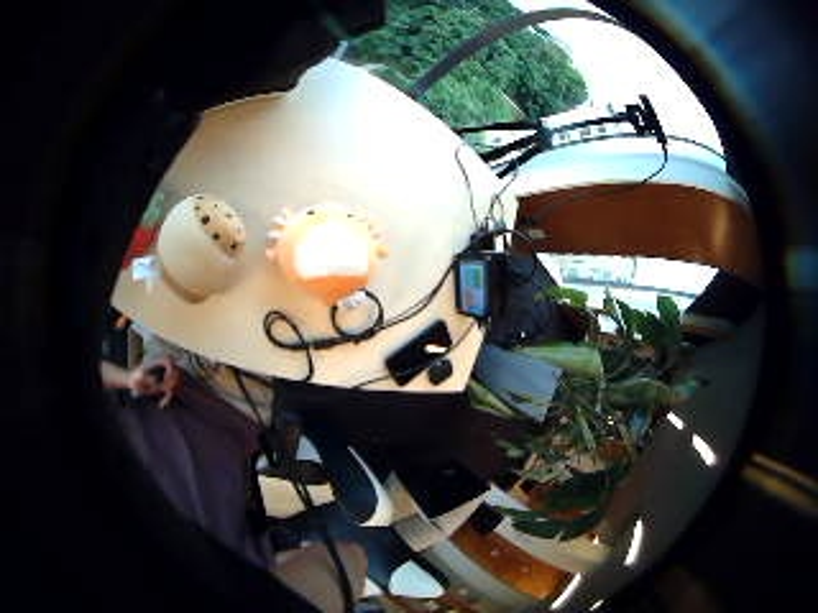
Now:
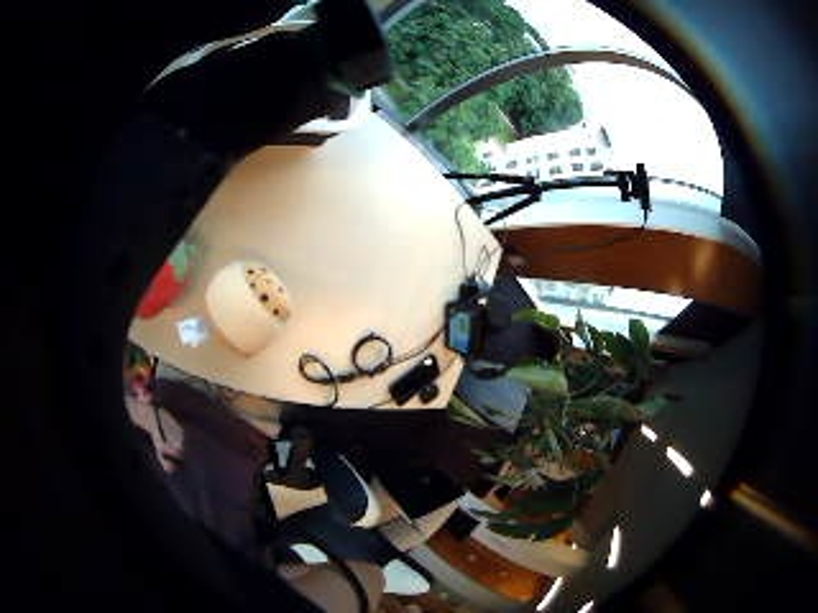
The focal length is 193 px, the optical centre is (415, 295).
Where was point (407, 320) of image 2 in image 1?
[404, 276]
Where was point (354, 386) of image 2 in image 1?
[336, 357]
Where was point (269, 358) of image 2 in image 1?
[230, 315]
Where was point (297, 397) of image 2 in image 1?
[264, 366]
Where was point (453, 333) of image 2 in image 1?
[465, 291]
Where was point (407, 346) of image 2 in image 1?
[405, 307]
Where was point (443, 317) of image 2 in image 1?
[451, 273]
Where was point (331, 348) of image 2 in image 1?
[306, 307]
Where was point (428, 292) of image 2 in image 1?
[429, 242]
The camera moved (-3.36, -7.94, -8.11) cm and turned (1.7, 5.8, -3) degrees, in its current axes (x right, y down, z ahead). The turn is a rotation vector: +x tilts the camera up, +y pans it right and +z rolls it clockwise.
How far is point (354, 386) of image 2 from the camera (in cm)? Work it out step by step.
Match in image 1: (336, 357)
Lens distortion: too large to triangulate
Depth by eye ≈ 33.5 cm
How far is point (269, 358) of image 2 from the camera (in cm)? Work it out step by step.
Match in image 1: (230, 315)
Lens distortion: too large to triangulate
Depth by eye ≈ 24.1 cm
